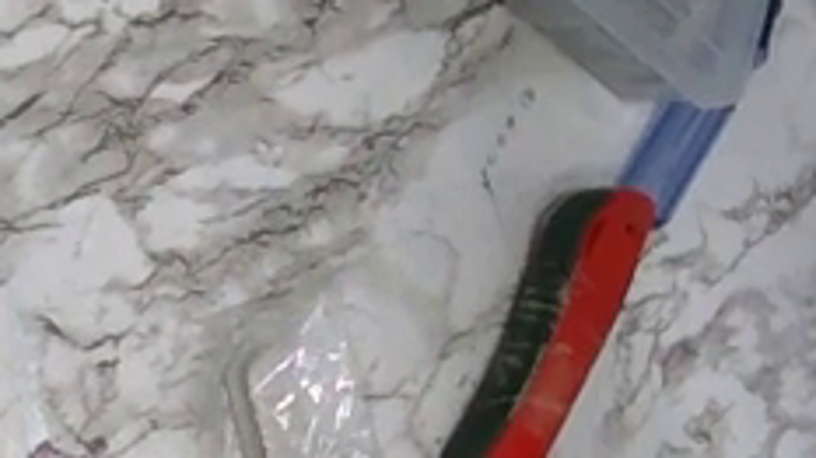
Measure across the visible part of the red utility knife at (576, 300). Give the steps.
Real span ≈ 3.6 cm
Edge pixels: (524, 272), (613, 320)
Apparent span = sqrt((613 - 524)^2 + (320 - 272)^2) = 101 px
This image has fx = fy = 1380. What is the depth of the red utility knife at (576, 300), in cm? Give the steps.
Depth = focal length * real span / apparent span = 1380 * 3.6 / 101 = 49.2 cm
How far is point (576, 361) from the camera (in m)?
0.478
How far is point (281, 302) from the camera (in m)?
0.423
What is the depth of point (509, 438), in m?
0.464
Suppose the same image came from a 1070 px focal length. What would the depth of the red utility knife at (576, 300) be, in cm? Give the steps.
Depth = focal length * real span / apparent span = 1070 * 3.6 / 101 = 38.1 cm
